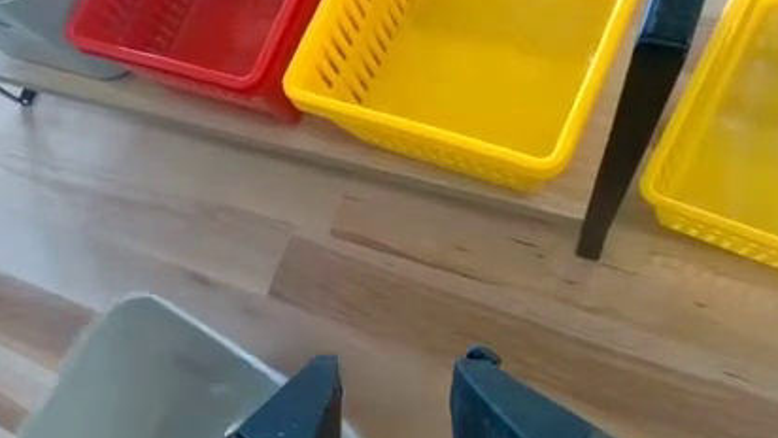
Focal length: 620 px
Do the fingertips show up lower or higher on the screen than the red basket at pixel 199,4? Lower
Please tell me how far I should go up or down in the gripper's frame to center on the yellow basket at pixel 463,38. Up by 5.9 cm
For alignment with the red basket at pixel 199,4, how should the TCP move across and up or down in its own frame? Left by 9.2 cm, then up by 7.7 cm
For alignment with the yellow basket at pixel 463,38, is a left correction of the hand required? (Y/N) N
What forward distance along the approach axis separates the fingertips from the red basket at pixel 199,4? 27.7 cm
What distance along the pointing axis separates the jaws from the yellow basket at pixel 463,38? 22.4 cm
